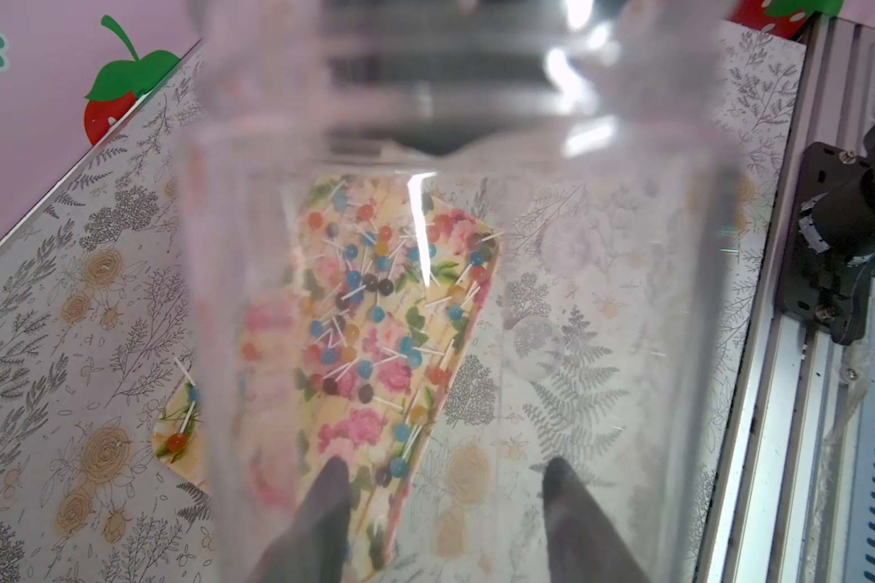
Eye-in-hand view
- the grey fern-print table cover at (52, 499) L-R distance from jaws: left 13.2 inches
- forward reach from the gripper tips to the grey fern-print table cover: 5.3 inches
- up-down alignment to the grey fern-print table cover, tool frame: down 8.8 inches
